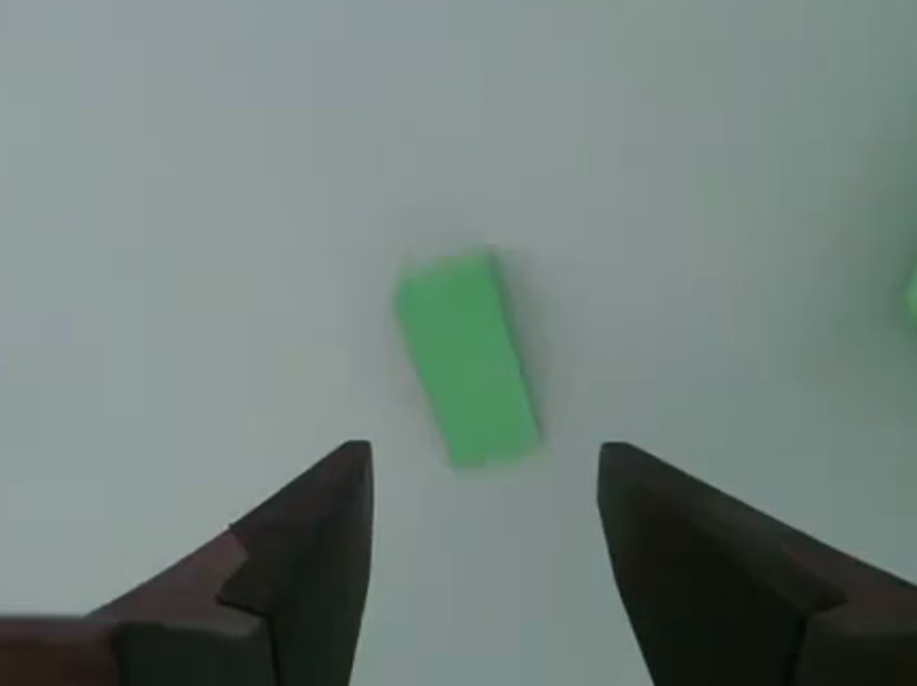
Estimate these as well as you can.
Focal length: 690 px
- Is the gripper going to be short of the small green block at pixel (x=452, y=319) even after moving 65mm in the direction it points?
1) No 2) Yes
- 2
